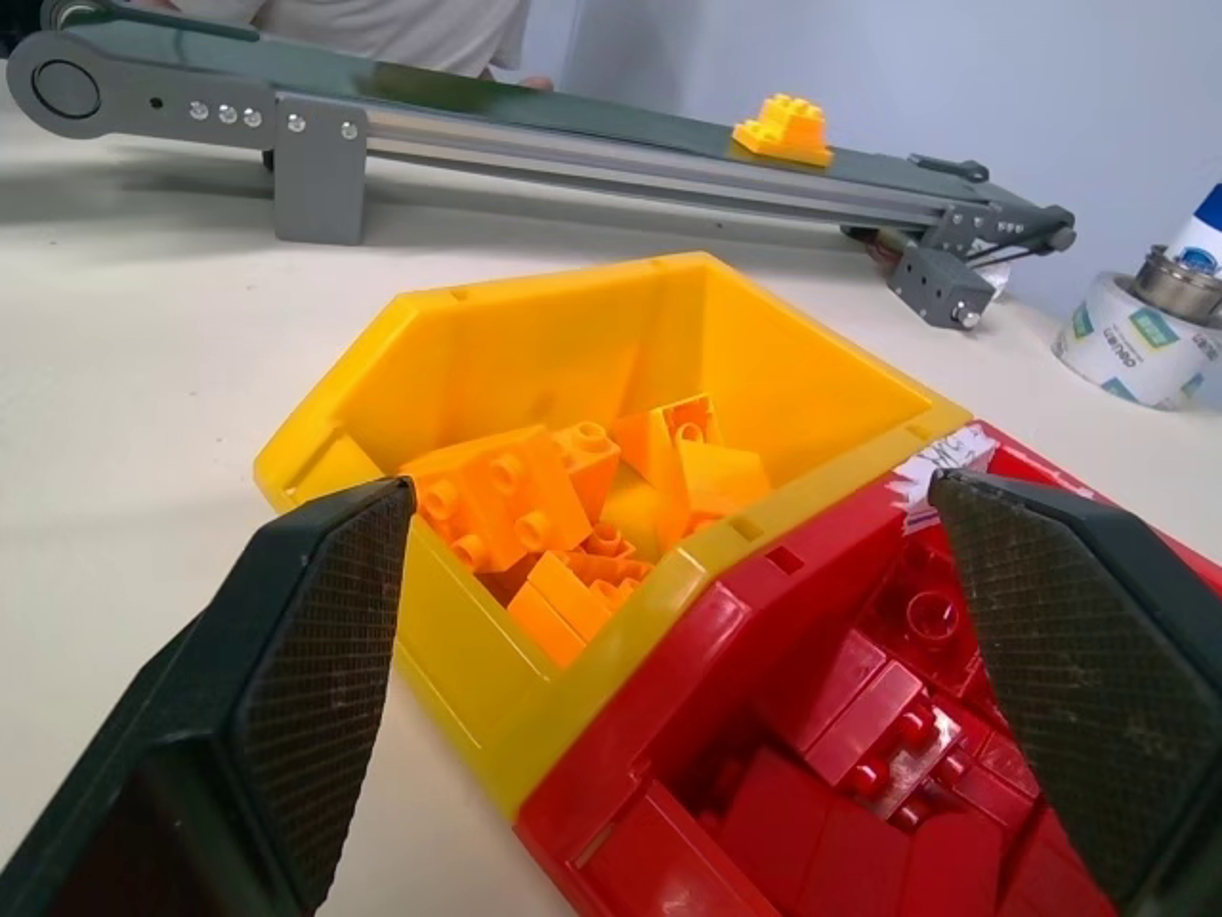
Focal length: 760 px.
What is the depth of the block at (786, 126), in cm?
54.5
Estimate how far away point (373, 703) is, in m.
0.083
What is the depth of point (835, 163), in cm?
55.6
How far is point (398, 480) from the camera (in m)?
0.101
